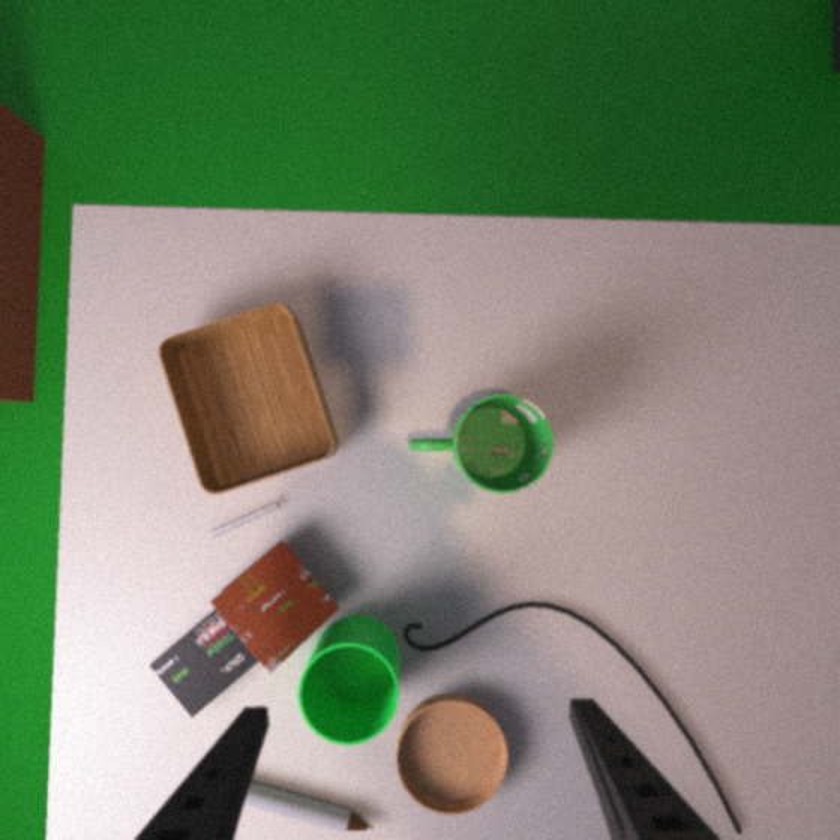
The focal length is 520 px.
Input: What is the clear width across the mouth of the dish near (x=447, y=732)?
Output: 9.2 cm
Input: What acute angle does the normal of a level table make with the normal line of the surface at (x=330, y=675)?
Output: 0°
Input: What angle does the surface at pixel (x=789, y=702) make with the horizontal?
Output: 0°
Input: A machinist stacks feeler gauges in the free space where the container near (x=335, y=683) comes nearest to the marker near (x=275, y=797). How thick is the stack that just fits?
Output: 8.5 cm
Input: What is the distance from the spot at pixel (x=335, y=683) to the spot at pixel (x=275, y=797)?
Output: 10.5 cm
